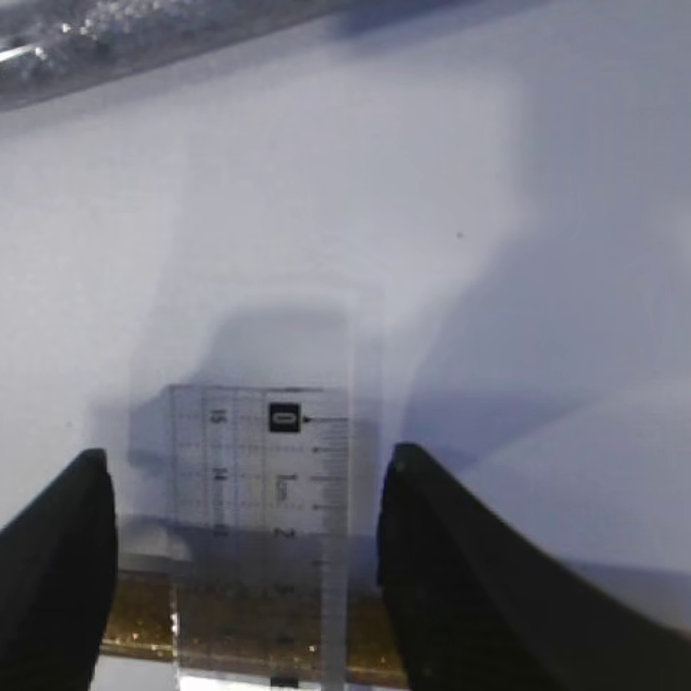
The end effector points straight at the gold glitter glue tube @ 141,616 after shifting 2cm to the left and 3cm down.
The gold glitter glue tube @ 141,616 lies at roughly 13cm from the camera.
